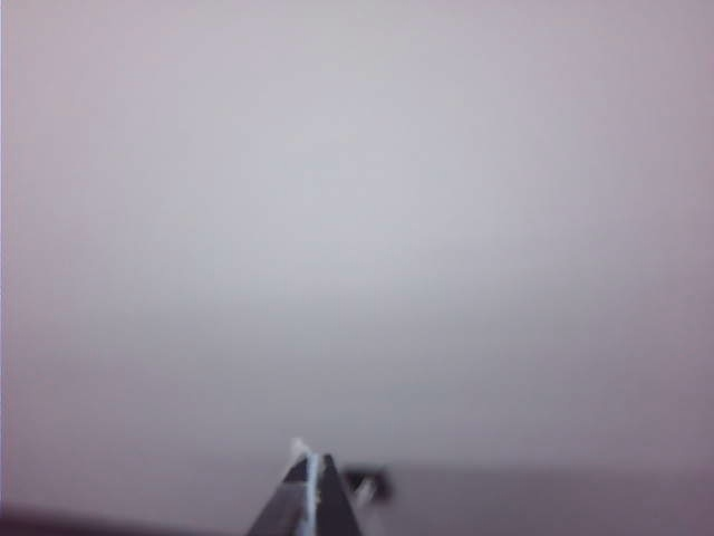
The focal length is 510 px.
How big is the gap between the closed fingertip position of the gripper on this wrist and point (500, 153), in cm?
60.0

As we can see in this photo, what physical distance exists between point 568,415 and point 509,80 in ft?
1.63

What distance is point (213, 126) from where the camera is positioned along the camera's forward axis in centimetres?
72.6

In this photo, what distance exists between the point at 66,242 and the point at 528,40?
0.80m

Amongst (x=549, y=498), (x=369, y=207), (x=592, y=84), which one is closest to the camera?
(x=592, y=84)

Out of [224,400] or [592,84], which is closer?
[592,84]

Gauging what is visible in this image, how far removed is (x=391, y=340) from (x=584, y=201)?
34.4 cm

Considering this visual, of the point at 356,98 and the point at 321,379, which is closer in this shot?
the point at 356,98

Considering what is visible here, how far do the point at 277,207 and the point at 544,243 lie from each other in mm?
382

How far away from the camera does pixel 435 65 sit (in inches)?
24.22

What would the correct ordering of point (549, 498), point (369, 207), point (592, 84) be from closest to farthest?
1. point (592, 84)
2. point (369, 207)
3. point (549, 498)

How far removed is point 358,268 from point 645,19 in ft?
1.51

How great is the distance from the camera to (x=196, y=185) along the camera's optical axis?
2.540ft

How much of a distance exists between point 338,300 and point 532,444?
15.28 inches

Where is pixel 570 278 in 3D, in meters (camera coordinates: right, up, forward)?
(0.276, -0.016, 0.678)

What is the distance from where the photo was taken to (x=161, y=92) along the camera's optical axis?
72.2 cm

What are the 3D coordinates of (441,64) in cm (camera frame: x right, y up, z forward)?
(9.4, 24.3, 61.3)

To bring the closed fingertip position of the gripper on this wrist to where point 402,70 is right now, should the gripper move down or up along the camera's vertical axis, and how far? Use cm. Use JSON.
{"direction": "up", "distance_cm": 27.8}

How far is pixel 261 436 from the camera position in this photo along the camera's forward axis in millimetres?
995

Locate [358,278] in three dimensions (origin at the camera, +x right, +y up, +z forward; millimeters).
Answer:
(-7, -18, 764)

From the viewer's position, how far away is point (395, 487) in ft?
3.13

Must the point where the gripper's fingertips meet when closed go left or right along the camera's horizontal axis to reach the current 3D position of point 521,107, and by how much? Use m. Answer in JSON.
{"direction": "right", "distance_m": 0.198}

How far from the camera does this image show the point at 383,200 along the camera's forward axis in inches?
27.79

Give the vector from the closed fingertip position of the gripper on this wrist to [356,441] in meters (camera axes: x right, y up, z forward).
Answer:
(-0.004, -0.283, 0.832)

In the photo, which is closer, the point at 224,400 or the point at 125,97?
the point at 125,97

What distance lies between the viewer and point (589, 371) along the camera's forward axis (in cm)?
72.8

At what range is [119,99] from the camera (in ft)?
2.44
